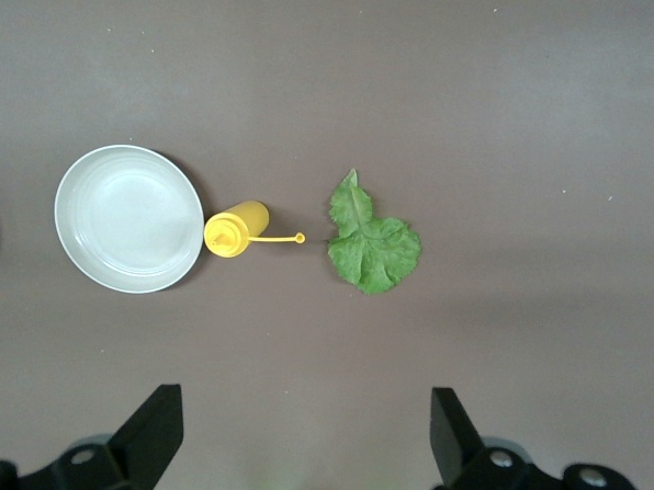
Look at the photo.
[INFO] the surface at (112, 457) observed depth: 0.112 m
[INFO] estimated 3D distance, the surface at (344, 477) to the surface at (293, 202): 0.441 m
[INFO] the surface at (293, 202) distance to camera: 0.578 m
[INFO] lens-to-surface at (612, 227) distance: 0.569 m
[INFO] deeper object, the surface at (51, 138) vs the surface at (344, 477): the surface at (344, 477)
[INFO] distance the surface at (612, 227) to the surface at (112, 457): 0.646 m
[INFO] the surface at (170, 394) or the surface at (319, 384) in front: the surface at (170, 394)
